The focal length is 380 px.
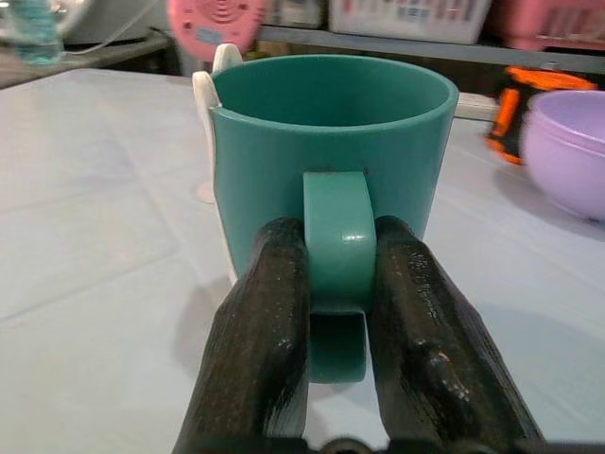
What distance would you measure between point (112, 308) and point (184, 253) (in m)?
0.053

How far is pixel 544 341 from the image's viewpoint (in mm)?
194

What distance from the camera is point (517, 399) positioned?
0.060 m

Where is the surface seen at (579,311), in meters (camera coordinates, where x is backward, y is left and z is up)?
(-0.214, -0.160, -0.052)

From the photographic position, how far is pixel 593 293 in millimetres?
228

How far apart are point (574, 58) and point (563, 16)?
58 mm

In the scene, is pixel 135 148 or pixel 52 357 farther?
pixel 135 148

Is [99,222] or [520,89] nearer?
[99,222]

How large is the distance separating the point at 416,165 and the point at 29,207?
273 mm

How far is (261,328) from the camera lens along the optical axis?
2.35 inches

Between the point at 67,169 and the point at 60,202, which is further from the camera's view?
the point at 67,169

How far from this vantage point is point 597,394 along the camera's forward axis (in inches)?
6.68

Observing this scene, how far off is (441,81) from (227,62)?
0.079 meters

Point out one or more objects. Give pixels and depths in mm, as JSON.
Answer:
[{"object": "teal mug", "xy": [331, 157], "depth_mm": 92}, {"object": "lilac bowl", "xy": [566, 150], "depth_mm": 279}]

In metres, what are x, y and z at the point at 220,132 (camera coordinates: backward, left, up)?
(-0.107, 0.023, 0.025)

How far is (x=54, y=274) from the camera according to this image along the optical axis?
208mm

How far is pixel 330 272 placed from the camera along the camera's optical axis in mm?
76

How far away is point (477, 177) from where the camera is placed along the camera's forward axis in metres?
0.360
